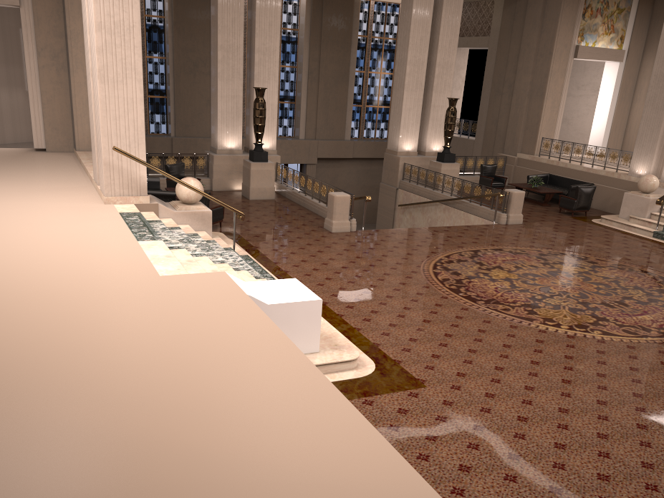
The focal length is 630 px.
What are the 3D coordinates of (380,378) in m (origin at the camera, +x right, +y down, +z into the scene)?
(0.56, 1.49, 7.18)

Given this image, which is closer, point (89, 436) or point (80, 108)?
point (89, 436)

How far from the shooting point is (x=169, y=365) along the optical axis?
500 centimetres

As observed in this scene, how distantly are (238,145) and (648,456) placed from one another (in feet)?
46.6

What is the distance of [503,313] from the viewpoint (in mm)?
9618

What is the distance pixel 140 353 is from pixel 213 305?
1.31 metres

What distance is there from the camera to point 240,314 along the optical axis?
6.19 metres

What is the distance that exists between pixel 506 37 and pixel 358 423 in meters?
21.2

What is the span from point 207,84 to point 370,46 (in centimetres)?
720

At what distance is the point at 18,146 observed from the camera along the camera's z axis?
2147cm

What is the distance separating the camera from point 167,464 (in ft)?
12.1

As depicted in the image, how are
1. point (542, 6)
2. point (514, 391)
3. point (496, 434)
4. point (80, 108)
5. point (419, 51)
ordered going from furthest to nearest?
point (542, 6) → point (419, 51) → point (80, 108) → point (514, 391) → point (496, 434)

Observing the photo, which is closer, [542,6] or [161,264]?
[161,264]

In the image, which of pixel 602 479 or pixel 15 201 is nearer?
pixel 602 479

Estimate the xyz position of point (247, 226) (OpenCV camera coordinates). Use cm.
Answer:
(-185, -49, 1396)

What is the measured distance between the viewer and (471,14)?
24658 millimetres

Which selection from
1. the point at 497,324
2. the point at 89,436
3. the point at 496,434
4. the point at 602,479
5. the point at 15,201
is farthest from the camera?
the point at 15,201

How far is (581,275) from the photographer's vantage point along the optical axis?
39.2 feet

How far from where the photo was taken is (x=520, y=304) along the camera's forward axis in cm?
1009

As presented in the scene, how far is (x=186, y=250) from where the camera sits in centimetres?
877

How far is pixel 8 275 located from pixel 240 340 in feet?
10.0

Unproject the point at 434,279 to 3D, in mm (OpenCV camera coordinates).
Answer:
(1796, 538, 11101)

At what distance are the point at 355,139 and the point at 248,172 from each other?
11.4 metres
